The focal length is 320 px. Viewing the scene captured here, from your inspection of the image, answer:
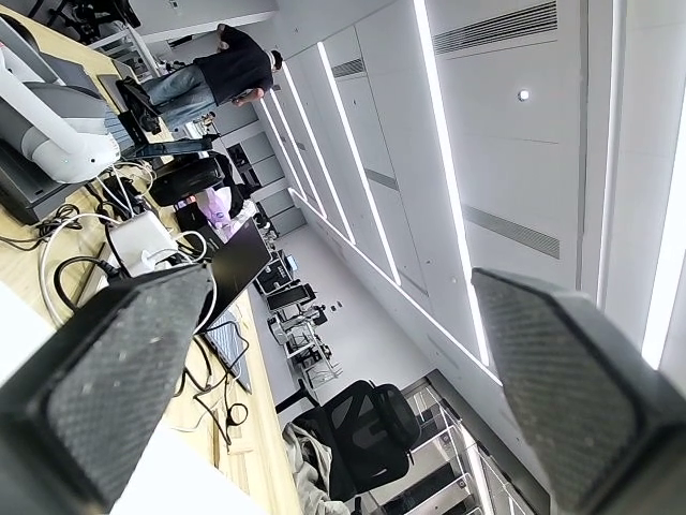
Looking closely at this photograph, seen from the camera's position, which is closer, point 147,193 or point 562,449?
point 562,449

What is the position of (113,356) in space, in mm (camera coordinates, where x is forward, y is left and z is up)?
(59, 41, -17)

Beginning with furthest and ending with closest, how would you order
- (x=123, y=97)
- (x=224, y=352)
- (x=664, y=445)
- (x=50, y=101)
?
(x=123, y=97)
(x=224, y=352)
(x=50, y=101)
(x=664, y=445)

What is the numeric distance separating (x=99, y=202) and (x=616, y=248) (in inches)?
94.58

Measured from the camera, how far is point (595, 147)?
1.763 m

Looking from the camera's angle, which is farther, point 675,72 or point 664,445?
point 675,72

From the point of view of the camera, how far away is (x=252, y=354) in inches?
44.28

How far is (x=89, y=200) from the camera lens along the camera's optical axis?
0.558m

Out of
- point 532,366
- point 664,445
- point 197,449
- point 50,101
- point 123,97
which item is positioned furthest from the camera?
point 123,97

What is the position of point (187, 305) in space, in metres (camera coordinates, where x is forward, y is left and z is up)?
(0.083, 0.039, -0.010)

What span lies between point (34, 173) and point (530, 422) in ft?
1.819

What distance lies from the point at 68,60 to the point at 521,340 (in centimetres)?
115.9

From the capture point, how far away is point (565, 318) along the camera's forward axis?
0.060 meters

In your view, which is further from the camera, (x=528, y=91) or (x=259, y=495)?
(x=528, y=91)

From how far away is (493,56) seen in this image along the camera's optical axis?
6.934 ft

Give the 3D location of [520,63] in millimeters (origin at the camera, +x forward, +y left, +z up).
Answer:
(1974, -1092, 1225)

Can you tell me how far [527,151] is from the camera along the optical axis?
217.9 centimetres

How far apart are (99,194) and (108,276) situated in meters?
0.240

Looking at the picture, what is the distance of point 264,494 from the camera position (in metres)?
0.641

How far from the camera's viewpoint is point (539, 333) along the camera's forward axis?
6.6 centimetres

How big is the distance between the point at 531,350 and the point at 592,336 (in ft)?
0.047

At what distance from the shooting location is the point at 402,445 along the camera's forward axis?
62.66 inches

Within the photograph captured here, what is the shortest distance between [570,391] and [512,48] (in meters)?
2.551
